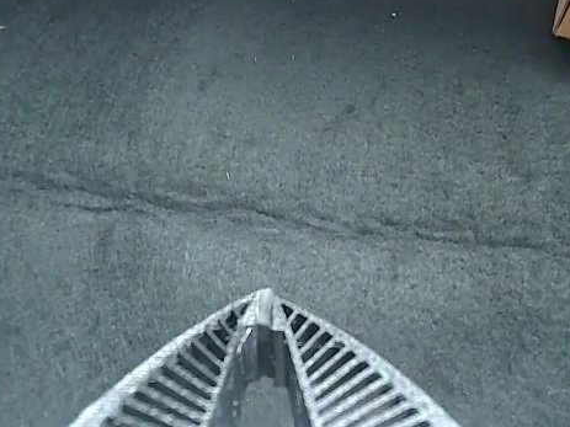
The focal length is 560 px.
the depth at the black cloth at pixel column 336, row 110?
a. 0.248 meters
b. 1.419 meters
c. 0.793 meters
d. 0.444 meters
a.
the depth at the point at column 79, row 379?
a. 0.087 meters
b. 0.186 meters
b.
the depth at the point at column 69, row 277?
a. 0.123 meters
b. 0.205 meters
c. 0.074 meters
b.
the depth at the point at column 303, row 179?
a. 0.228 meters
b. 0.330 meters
a.
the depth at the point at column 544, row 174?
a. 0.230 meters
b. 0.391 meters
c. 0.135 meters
a.
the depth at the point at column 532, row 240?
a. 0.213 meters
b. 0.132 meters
a.
